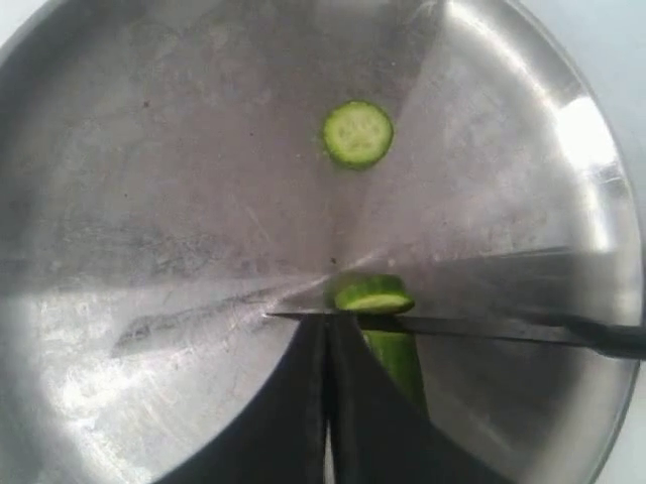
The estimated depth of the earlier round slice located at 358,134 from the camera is 19.0 cm.
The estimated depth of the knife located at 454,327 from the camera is 19.5 cm.
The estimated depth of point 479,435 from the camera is 19.6 cm.
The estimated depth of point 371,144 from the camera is 19.1 cm.
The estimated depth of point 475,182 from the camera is 20.7 cm.
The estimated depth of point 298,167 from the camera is 19.0 cm.
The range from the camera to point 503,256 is 20.8 cm.
